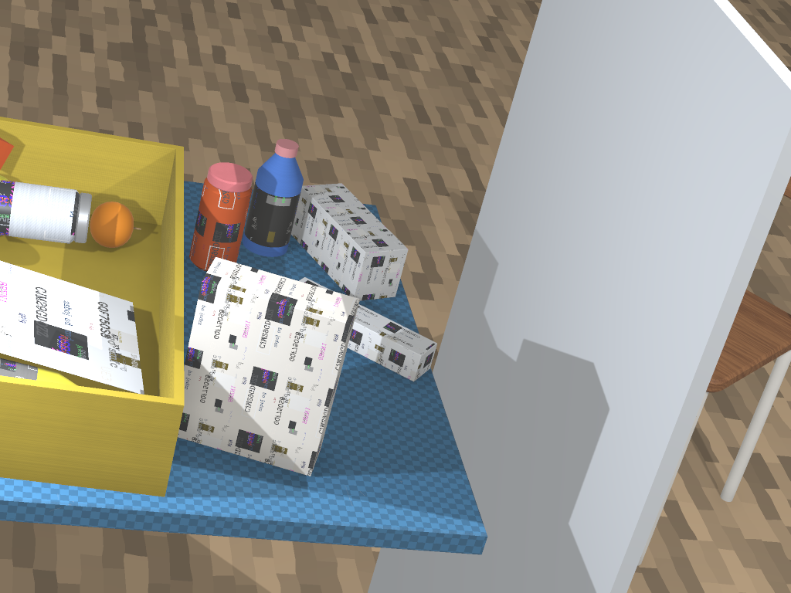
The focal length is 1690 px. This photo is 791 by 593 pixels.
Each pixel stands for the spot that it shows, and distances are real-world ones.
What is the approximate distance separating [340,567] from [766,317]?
1024 mm

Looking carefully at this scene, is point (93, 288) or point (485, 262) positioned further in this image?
point (485, 262)

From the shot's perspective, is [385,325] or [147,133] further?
[147,133]

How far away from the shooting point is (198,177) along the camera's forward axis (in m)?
4.425

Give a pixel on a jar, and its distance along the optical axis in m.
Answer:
(43, 212), 2.062 m

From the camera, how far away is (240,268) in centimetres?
183.7

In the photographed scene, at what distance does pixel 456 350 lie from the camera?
2591 mm

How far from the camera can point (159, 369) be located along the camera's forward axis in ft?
6.496

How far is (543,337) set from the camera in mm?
2239

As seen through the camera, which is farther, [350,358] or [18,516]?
[350,358]

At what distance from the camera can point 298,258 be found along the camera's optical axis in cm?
231.3

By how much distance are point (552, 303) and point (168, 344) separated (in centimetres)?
56.0

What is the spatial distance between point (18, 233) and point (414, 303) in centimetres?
211.5

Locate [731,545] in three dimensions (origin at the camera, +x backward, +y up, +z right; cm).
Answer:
(-356.3, -52.5, 70.8)

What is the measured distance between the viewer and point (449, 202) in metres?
4.651

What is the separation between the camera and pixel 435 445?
6.572ft

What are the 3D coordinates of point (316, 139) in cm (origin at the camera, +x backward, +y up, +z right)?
(-479.9, 44.6, -22.5)

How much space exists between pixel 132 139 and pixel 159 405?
0.598 meters
